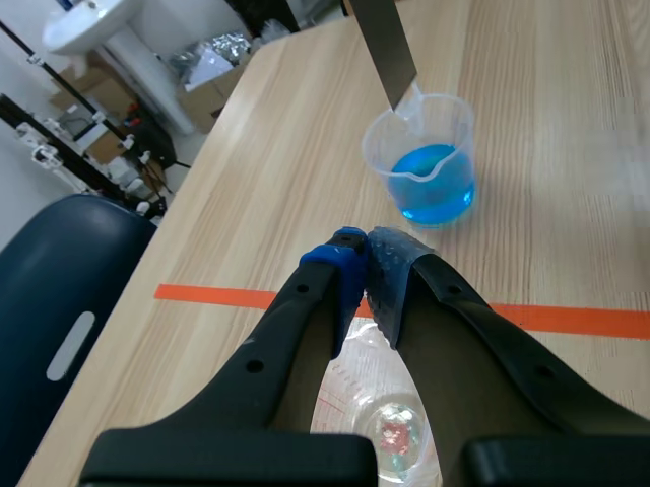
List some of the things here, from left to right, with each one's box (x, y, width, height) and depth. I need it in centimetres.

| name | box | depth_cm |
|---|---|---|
| dark blue chair | [0, 195, 156, 292] | 61.0 |
| white pedestal sink | [43, 0, 151, 135] | 181.1 |
| cardboard box | [50, 67, 86, 56] | 220.7 |
| cardboard box | [86, 132, 40, 32] | 201.7 |
| cardboard box | [138, 160, 29, 38] | 200.9 |
| orange tape strip | [154, 284, 496, 56] | 26.7 |
| cardboard box | [177, 63, 70, 71] | 219.0 |
| clear plastic cup | [312, 319, 128, 168] | 31.3 |
| clear plastic cup | [363, 87, 113, 139] | 38.7 |

